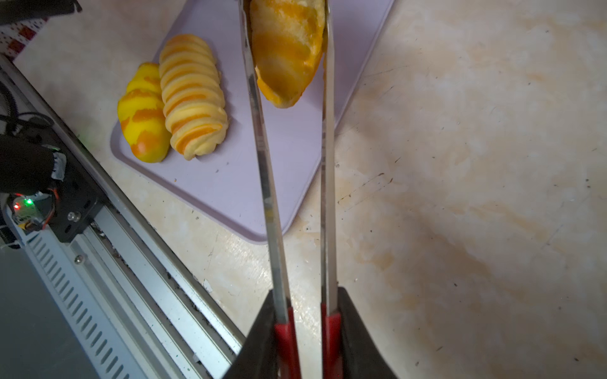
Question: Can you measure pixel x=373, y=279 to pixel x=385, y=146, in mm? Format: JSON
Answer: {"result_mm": 121}

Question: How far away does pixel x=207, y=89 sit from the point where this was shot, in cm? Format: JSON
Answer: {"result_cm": 23.1}

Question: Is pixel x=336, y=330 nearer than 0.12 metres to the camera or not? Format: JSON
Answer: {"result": true}

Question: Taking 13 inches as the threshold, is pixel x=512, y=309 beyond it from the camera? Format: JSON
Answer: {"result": false}

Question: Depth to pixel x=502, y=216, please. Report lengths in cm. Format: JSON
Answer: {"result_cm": 18.5}

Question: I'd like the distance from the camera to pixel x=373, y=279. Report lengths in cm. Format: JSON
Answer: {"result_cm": 19.4}

